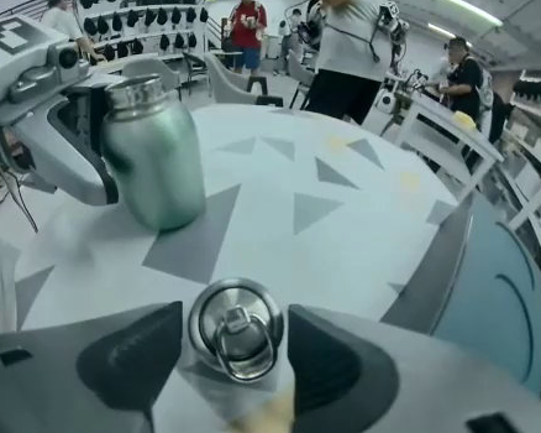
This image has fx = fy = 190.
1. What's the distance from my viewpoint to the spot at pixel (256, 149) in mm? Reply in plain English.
261 millimeters.
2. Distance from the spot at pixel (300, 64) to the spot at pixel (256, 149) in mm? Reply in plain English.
It's about 1829 millimeters.
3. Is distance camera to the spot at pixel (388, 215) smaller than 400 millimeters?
Yep.
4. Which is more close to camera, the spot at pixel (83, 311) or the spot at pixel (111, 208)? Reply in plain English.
The spot at pixel (83, 311), it seems.
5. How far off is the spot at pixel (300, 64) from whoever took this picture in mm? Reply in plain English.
Roughly 1473 millimeters.
